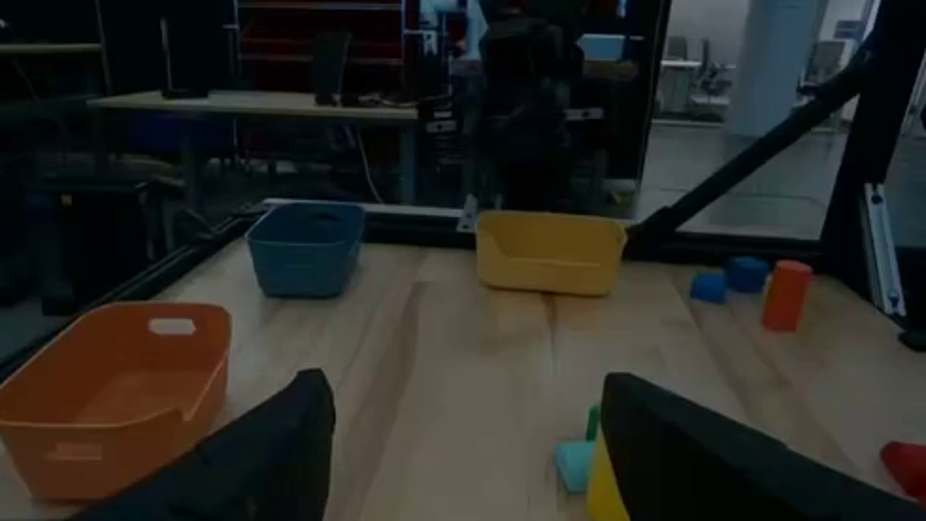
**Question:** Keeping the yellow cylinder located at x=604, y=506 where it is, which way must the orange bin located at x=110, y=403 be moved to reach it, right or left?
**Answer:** right

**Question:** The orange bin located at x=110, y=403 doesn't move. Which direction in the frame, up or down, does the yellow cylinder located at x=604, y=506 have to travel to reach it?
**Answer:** up

